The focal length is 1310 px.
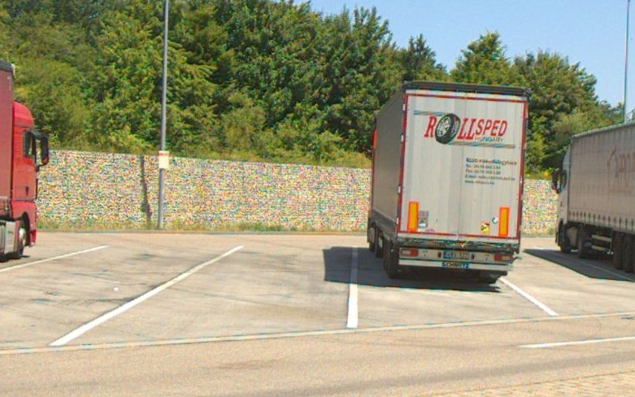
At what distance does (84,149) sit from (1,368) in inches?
1422

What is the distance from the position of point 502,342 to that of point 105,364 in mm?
5370

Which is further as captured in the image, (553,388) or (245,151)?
(245,151)

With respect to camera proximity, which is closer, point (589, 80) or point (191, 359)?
point (191, 359)

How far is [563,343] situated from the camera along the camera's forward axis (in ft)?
54.1

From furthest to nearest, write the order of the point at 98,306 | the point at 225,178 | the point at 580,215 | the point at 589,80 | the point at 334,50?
the point at 589,80 → the point at 334,50 → the point at 225,178 → the point at 580,215 → the point at 98,306

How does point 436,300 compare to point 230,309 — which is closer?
point 230,309

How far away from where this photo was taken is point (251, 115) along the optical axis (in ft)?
178

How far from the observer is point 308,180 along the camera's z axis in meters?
54.4

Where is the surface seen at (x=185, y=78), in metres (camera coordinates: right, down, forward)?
(-5.37, -4.66, 53.97)

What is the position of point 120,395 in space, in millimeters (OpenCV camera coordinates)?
(-1633, 1562, 10963)

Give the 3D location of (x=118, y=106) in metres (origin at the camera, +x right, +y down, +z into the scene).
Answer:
(-7.79, -3.45, 52.04)

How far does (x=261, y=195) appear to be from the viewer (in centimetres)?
5242

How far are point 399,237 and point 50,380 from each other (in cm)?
1505

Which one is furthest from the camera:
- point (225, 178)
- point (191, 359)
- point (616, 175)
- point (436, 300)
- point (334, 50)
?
point (334, 50)

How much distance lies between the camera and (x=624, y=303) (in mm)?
24900

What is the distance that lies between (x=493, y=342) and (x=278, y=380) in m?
5.01

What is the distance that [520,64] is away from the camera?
2888 inches

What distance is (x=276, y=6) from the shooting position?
59067 millimetres

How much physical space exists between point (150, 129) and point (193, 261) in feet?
66.3

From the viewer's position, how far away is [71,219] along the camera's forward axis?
46.3 metres

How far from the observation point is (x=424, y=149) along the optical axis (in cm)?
2655

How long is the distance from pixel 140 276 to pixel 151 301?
5.09 m
